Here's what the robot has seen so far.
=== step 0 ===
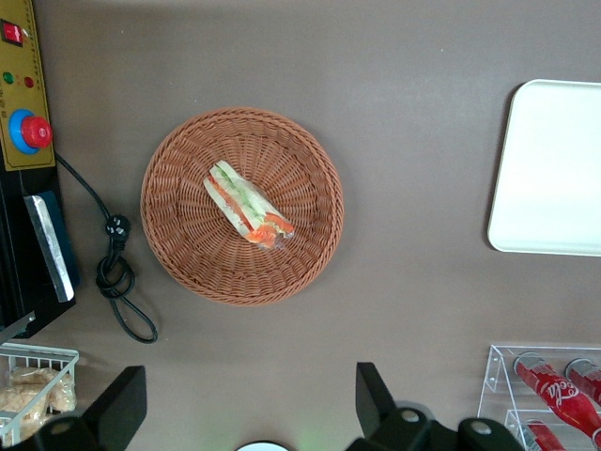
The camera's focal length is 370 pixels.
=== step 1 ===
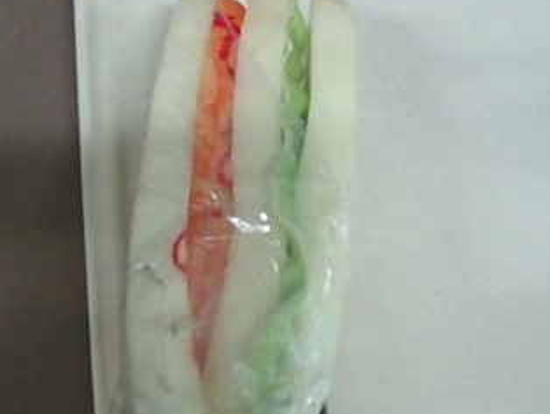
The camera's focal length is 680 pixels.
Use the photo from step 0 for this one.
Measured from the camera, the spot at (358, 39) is 52.4 cm away.
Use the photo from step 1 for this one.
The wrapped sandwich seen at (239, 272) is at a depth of 12.8 cm.
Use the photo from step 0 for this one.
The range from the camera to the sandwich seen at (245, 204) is 47.0 cm.
